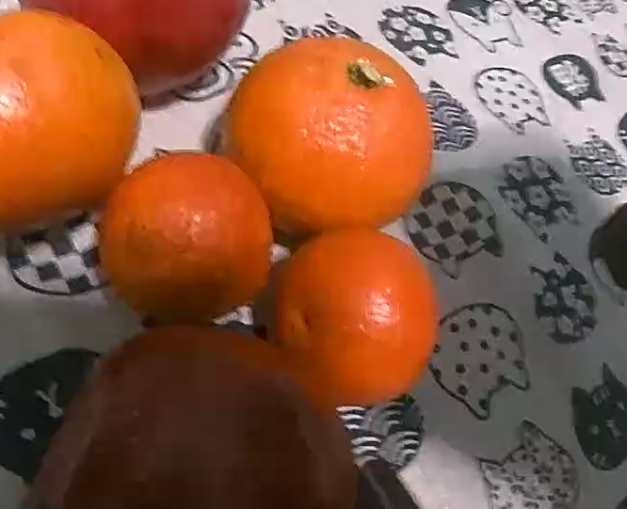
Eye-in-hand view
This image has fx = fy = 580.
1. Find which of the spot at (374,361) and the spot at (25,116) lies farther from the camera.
the spot at (374,361)
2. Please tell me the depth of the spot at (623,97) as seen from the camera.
11.0 inches
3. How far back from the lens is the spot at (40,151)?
4.4 inches
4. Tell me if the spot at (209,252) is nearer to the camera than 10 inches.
yes
